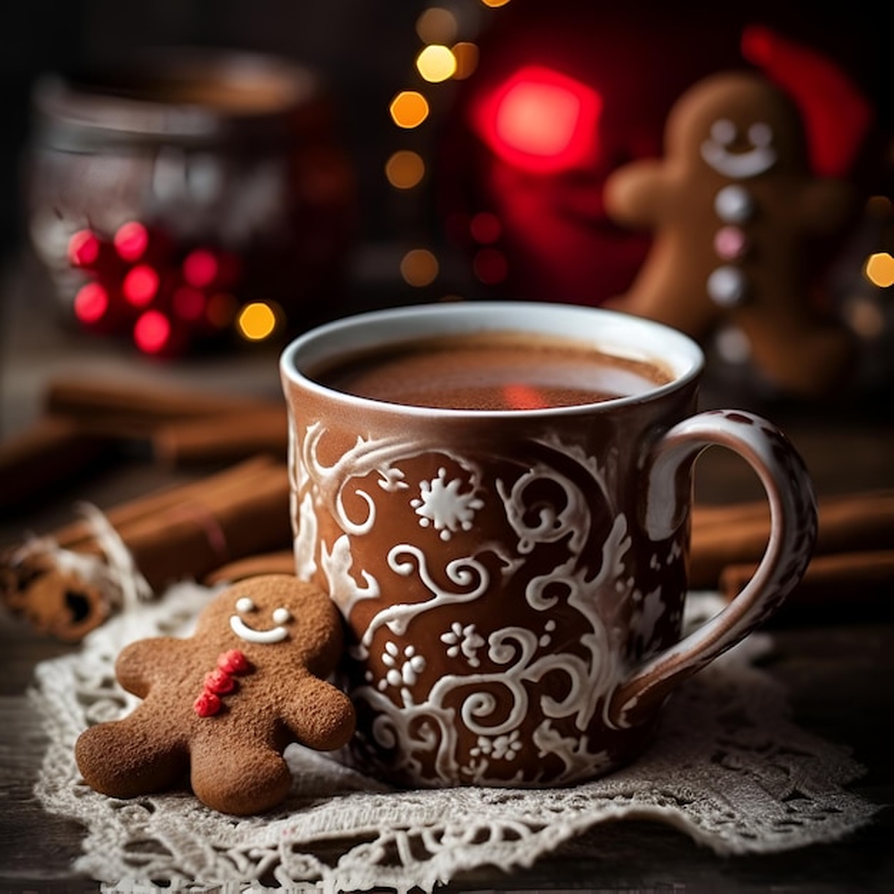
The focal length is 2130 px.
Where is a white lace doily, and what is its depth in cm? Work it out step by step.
Location: (444, 830)
Edges: (39, 796), (873, 807)
Apparent span = √((873 - 39)² + (807 - 796)²) = 834 px
Physical span ≈ 16.3 cm
Distance from the camera = focal length · physical span / apparent span = 2130 · 16.3 / 834 = 41.6 cm
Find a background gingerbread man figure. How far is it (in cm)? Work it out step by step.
Location: (739, 229)
Edges: (693, 86), (793, 392)
Apparent span = √((793 - 693)² + (392 - 86)²) = 322 px
Physical span ≈ 8.6 cm
Distance from the camera = focal length · physical span / apparent span = 2130 · 8.6 / 322 = 56.9 cm
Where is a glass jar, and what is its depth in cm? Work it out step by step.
Location: (190, 197)
Edges: (27, 169), (353, 226)
Apparent span = √((353 - 27)² + (226 - 169)²) = 331 px
Physical span ≈ 9.9 cm
Distance from the camera = focal length · physical span / apparent span = 2130 · 9.9 / 331 = 63.7 cm
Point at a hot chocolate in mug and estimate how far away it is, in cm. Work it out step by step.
Location: (516, 533)
Edges: (434, 306), (601, 773)
Apparent span = √((601 - 434)² + (773 - 306)²) = 496 px
Physical span ≈ 9.7 cm
Distance from the camera = focal length · physical span / apparent span = 2130 · 9.7 / 496 = 41.7 cm
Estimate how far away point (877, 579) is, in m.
0.485
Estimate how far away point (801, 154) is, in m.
0.561
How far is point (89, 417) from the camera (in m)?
0.585
